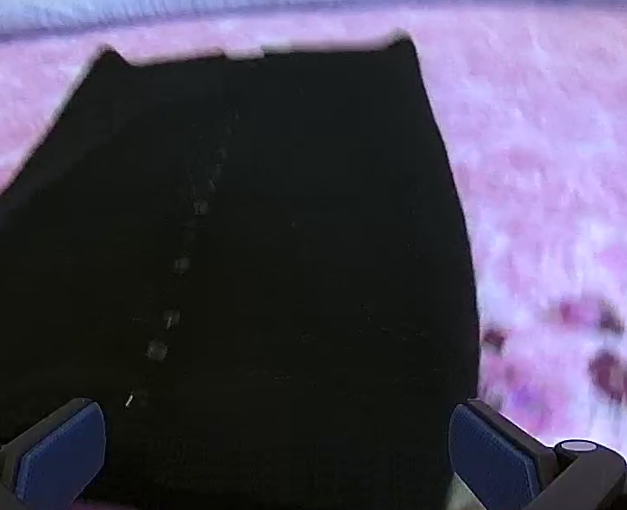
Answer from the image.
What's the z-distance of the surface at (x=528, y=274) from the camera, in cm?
Estimated at 42.2 cm.
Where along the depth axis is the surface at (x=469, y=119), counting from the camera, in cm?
About 64.9 cm from the camera.
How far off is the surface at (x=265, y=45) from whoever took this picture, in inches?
I'd estimate 34.1 in.
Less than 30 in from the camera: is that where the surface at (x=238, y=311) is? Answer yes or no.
yes
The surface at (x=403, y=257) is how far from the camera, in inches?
It's 16.3 in away.
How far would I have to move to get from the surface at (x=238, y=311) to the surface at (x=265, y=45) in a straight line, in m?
It's about 0.585 m.
